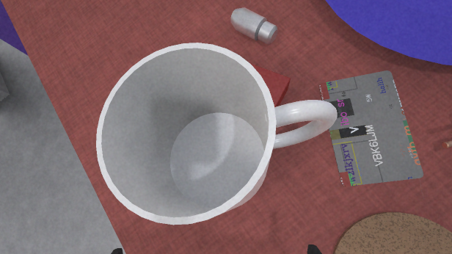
<question>Vertically, in the gripper's view, how far is the surface at (48, 21) from the jaws' center line? A rough figure will do. Answer in a sentence.</question>
<answer>Looking through the wrist camera, the vertical separation between the gripper's forward line and the surface at (48, 21) is 16 cm up.</answer>
<question>Move the jaws to point at the mug: how far each way? A rough figure will do. Answer in a sentence.</question>
<answer>Centering the claw on the mug means moving it 2 cm to the left and 4 cm up.</answer>
<question>How far is the card from the end effector fingertips? A rough figure will do. Answer in a sentence.</question>
<answer>The gap from the gripper tips to the card is around 15 cm.</answer>
<question>Determine the lateral and vertical displacement of the end effector required to align it with the plug at (253, 25) in the tool frame. A rough figure will do. Answer in a sentence.</question>
<answer>The gripper is lined up with the plug at (253, 25) once it moves 3 cm to the right and 13 cm up.</answer>
